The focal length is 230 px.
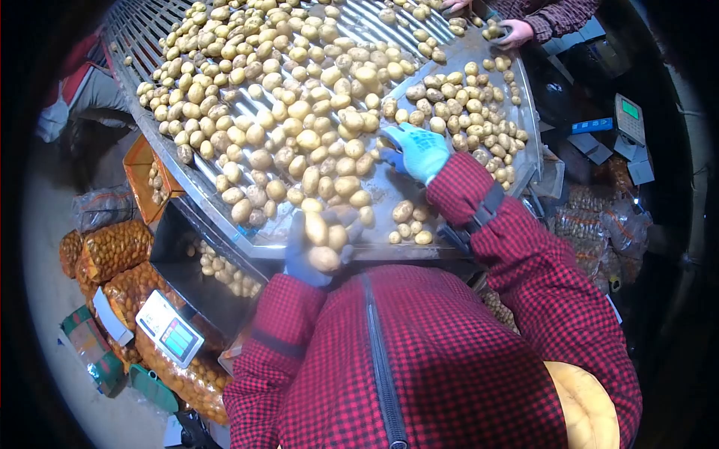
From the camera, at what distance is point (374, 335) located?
205mm

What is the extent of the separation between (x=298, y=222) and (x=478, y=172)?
0.278 m

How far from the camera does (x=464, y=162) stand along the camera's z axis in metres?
0.303

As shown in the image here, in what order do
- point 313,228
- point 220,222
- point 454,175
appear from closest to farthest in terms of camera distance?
point 454,175 < point 313,228 < point 220,222

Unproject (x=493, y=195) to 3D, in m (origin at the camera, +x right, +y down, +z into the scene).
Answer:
(0.173, -0.050, 0.294)

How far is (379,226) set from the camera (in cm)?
49.5

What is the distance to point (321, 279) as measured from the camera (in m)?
0.364

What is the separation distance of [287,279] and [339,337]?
0.494ft

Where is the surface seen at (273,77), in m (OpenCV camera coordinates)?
(-0.206, -0.319, 0.370)

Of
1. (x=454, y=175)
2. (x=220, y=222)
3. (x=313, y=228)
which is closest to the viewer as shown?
(x=454, y=175)

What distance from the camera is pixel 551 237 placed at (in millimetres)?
247

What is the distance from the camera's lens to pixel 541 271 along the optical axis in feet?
0.748

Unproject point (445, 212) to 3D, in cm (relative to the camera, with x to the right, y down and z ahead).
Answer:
(10.6, -2.5, 32.5)

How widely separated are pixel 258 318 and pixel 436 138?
418 mm

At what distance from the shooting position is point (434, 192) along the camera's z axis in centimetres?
32.1

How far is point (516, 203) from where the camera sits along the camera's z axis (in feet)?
0.921

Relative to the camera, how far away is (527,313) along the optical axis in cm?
21.6

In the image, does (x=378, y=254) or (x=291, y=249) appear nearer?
(x=291, y=249)

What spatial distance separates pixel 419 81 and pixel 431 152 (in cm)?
25.6

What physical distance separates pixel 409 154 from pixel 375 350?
0.926ft

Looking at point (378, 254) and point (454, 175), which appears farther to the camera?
point (378, 254)

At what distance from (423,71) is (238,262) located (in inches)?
25.90
